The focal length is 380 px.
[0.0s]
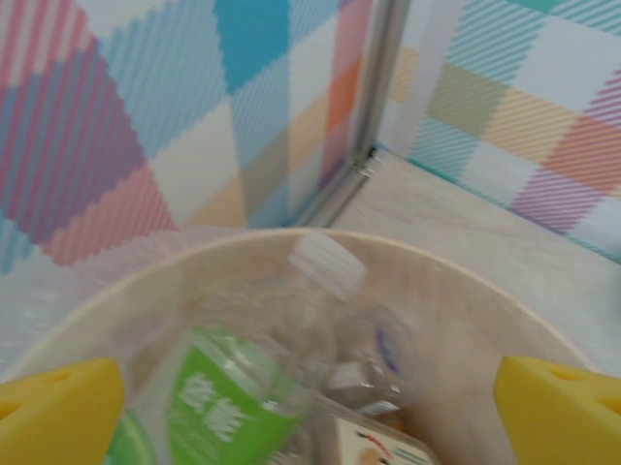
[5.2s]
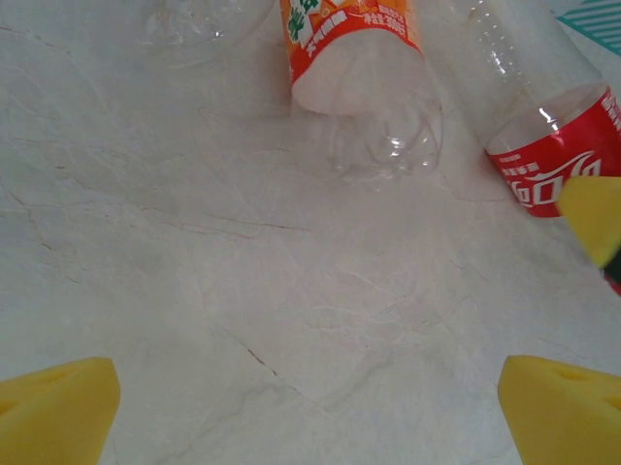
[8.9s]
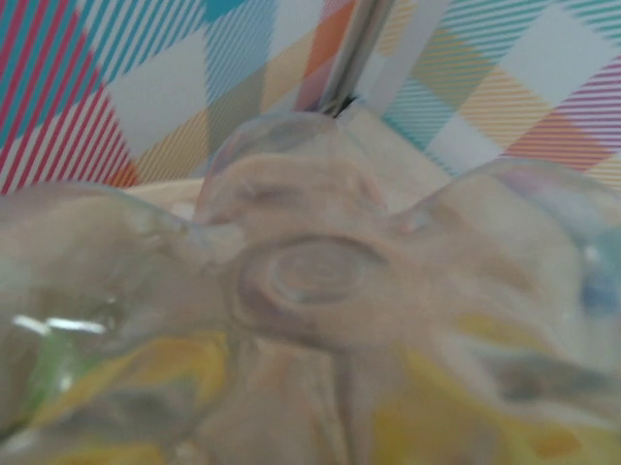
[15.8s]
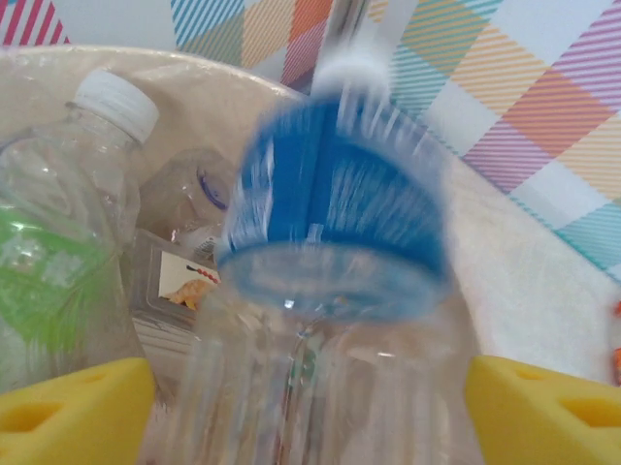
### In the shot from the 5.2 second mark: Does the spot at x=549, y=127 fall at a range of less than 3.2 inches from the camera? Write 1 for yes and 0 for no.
0

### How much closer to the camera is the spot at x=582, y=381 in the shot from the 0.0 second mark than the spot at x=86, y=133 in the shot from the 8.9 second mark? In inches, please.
6.9 inches

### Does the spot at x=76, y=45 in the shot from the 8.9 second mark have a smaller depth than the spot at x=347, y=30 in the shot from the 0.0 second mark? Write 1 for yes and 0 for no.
1

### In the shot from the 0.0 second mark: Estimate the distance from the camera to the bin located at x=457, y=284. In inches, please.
7.1 inches

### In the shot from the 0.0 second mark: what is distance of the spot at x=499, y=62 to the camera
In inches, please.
18.0 inches

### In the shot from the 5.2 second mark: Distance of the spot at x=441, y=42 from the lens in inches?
9.0 inches

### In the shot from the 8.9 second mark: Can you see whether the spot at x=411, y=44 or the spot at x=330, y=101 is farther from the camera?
The spot at x=330, y=101

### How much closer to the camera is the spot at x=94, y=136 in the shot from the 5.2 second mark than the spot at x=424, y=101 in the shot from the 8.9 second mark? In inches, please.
16.2 inches

